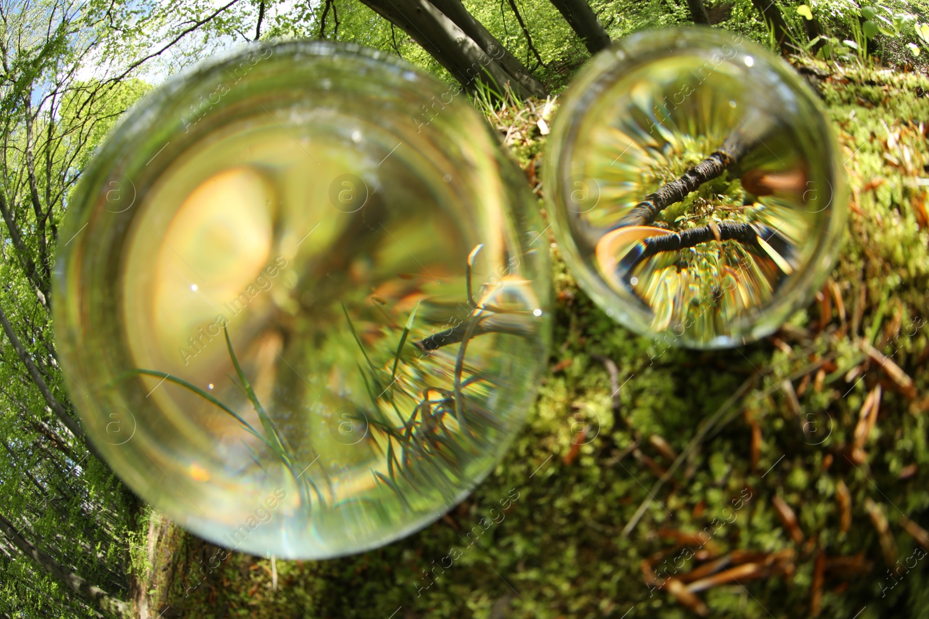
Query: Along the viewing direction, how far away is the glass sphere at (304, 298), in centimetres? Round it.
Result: It's roughly 11 cm from the lens.
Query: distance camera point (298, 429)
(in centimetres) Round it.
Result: 11 cm from the camera.
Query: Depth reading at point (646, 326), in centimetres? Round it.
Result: Close to 11 cm.
